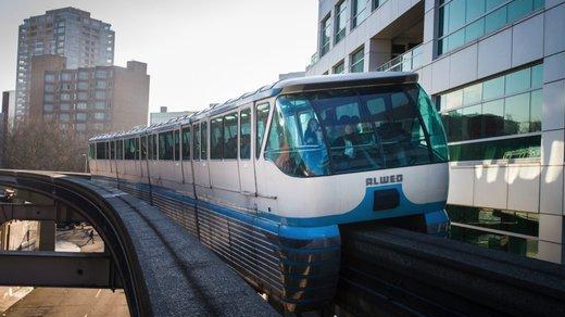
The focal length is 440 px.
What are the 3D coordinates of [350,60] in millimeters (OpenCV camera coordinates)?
(3267, -4734, 21541)

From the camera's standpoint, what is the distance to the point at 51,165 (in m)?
72.5

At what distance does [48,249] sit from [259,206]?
35352mm

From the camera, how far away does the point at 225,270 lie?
6240 mm

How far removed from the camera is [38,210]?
97.0 ft

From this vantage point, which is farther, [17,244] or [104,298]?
[17,244]

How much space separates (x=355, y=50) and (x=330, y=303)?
1618cm

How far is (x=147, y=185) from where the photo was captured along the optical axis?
1632 centimetres

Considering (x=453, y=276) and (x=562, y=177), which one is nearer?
(x=453, y=276)

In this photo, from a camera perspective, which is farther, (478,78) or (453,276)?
(478,78)

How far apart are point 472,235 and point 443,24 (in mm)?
6669

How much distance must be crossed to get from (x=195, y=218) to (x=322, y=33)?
1887 cm

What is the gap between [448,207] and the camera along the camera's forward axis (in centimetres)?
1361

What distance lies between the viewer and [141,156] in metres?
16.7

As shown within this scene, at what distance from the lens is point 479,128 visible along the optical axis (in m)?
12.6

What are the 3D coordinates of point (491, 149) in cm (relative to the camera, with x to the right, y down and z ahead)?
(559, -24, 1197)

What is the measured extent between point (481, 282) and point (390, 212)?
2281 millimetres

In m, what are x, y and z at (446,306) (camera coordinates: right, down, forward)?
(1.85, 1.68, 5.02)

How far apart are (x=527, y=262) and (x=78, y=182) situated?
20.9 meters

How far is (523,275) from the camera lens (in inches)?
169

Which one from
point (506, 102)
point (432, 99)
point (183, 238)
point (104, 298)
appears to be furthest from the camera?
point (104, 298)

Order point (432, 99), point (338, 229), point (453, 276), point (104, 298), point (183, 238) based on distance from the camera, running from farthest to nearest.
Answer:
point (104, 298)
point (432, 99)
point (183, 238)
point (338, 229)
point (453, 276)

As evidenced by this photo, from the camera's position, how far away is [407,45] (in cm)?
1943
